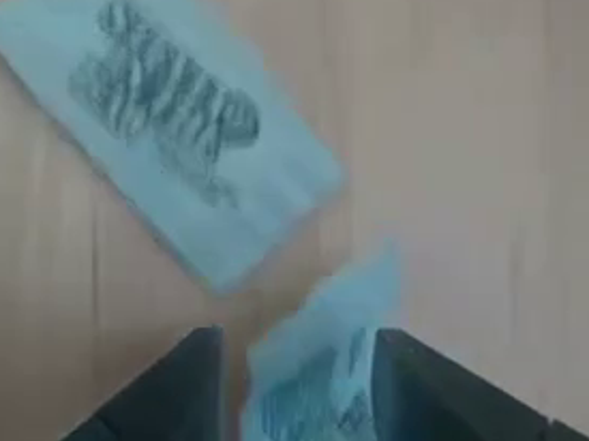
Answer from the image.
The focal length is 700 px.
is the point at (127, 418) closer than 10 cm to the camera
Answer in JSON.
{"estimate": true}
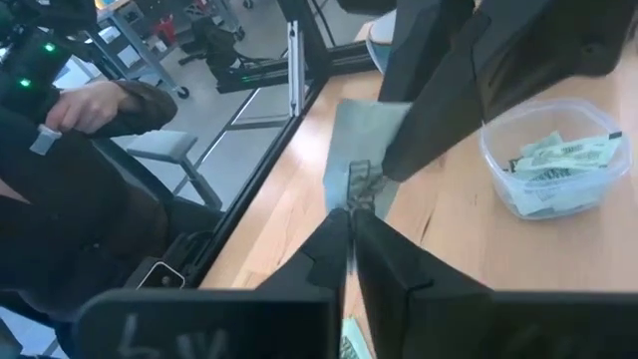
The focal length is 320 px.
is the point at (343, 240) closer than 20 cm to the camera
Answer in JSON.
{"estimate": true}
